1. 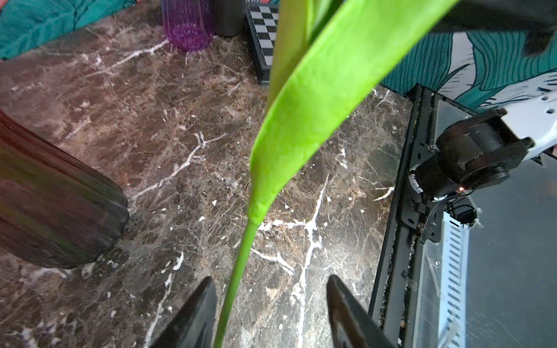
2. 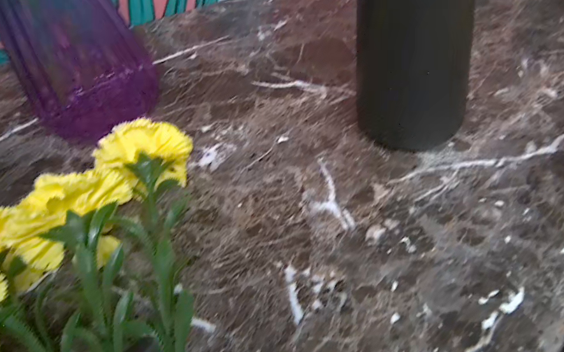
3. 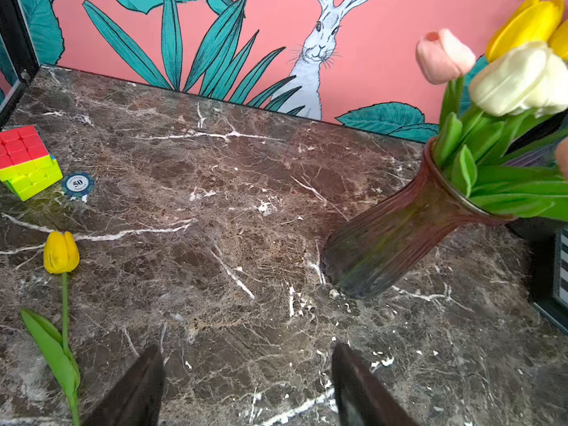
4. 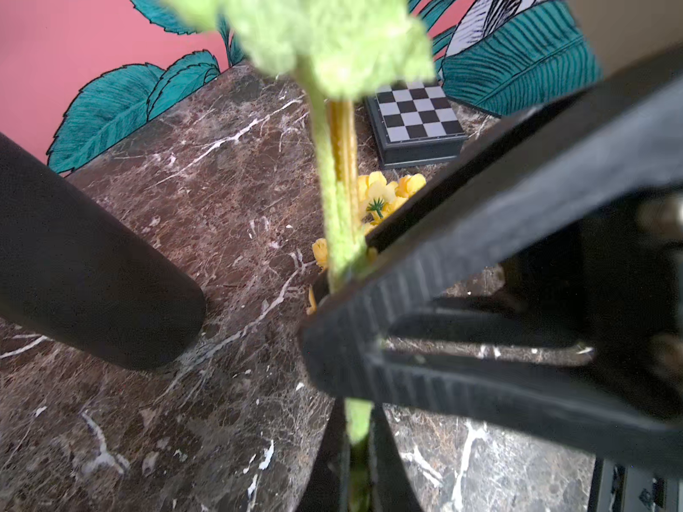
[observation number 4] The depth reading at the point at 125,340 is 24.5 centimetres.
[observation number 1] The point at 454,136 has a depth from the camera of 31.1 centimetres.
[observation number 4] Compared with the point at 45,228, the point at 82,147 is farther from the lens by 30.0 centimetres.
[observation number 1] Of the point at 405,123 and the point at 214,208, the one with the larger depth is the point at 405,123.
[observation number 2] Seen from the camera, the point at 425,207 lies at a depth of 32.7 centimetres.
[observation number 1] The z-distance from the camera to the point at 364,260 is 32.6 centimetres.
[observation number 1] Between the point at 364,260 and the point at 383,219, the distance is 7.9 centimetres.
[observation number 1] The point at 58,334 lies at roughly 21.5 centimetres from the camera.
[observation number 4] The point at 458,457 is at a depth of 25.4 centimetres.
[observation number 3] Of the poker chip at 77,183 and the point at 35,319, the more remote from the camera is the poker chip at 77,183.
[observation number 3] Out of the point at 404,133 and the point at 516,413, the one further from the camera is the point at 404,133.
